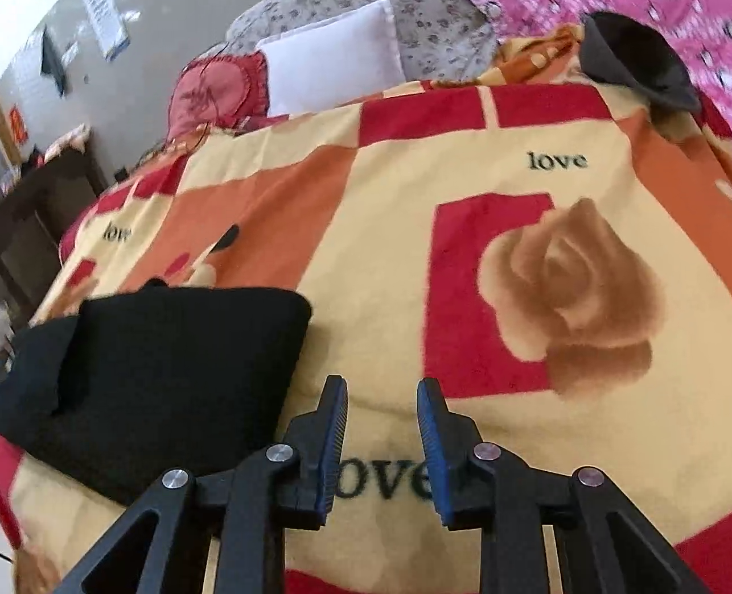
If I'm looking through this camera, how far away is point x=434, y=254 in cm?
Around 20.4 cm.

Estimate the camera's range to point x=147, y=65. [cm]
Around 109.6 cm.

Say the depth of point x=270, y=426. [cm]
Around 14.3 cm.

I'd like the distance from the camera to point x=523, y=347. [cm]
Around 14.4 cm.

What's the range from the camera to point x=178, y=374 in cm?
Around 15.3 cm.

